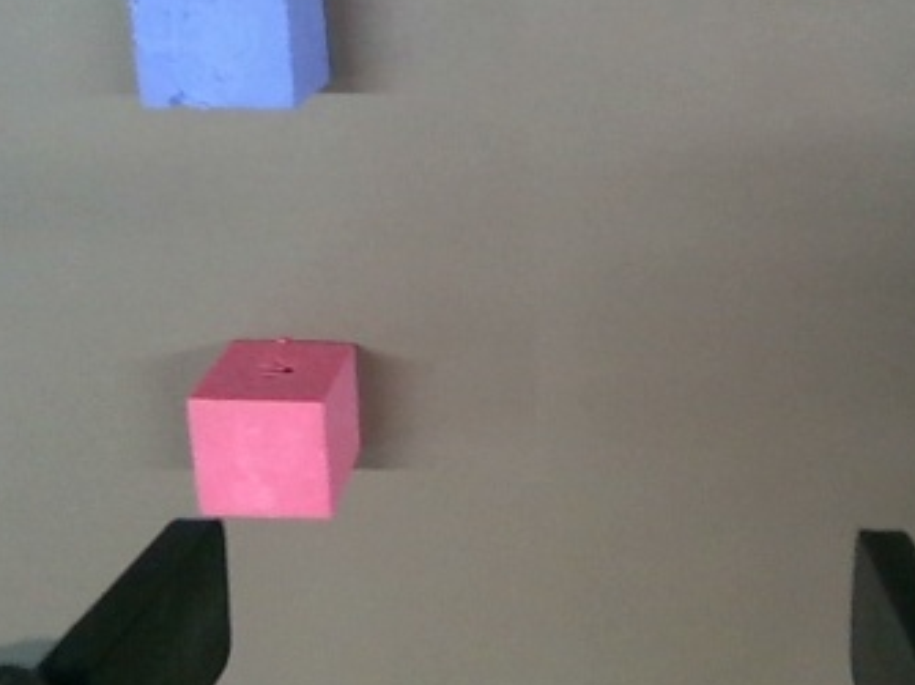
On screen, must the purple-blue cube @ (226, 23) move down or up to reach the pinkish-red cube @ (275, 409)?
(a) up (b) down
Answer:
(b) down
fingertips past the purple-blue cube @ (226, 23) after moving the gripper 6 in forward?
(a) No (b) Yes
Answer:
(a) No
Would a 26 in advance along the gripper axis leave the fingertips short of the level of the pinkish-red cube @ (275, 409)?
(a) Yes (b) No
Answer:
(b) No
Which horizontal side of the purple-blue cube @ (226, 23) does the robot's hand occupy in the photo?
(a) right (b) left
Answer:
(a) right
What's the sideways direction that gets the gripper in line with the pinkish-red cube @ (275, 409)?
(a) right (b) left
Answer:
(b) left
